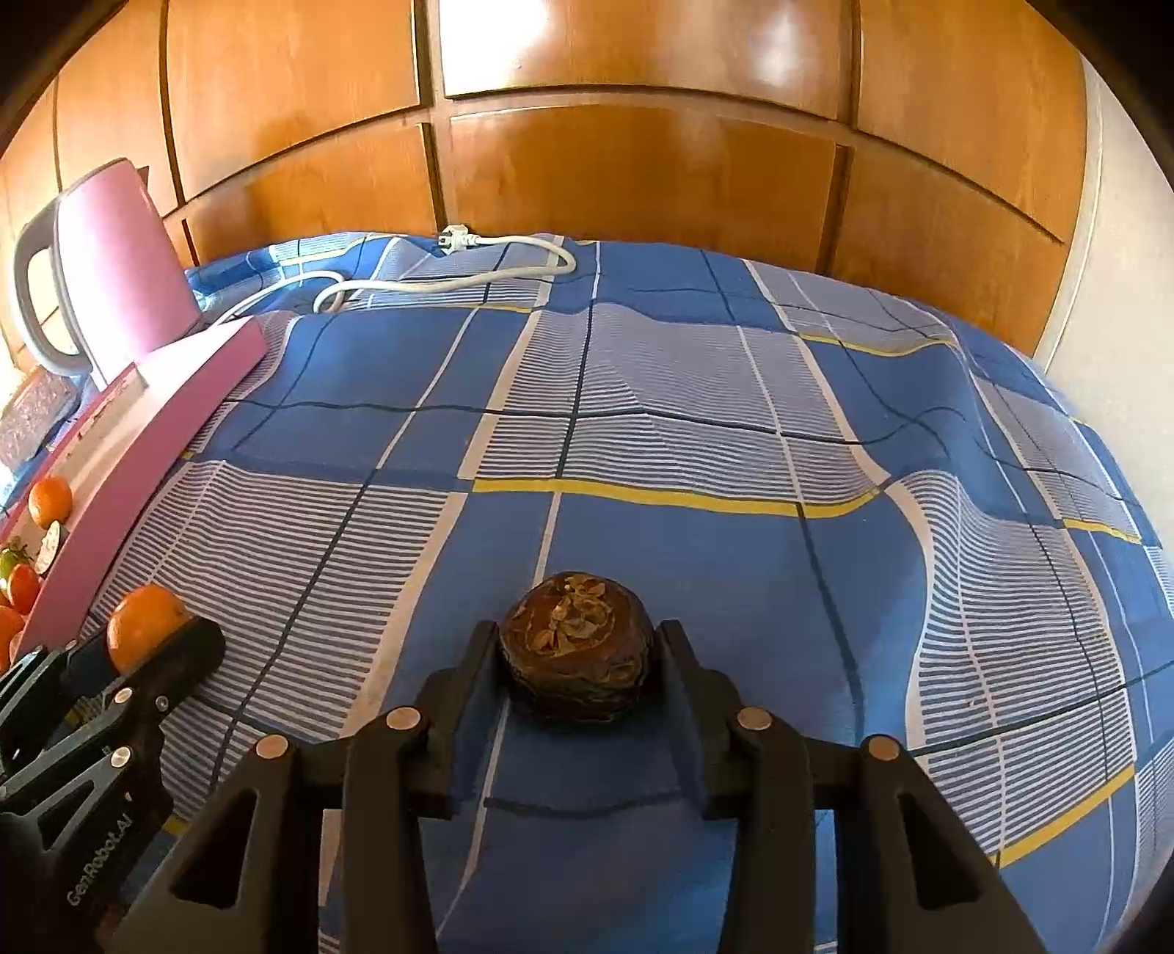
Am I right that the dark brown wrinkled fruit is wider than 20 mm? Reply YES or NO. YES
